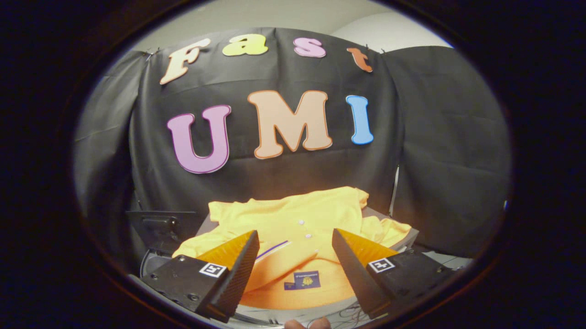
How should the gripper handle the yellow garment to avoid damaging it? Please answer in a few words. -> Grip the fabric gently, without pulling hard.
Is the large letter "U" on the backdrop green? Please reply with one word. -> No
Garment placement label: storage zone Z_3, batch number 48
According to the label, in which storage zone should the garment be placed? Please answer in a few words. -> Storage zone Z_3
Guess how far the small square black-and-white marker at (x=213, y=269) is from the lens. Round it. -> Somewhere near 0.06 m.
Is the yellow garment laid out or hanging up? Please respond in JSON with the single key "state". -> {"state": "laid out"}
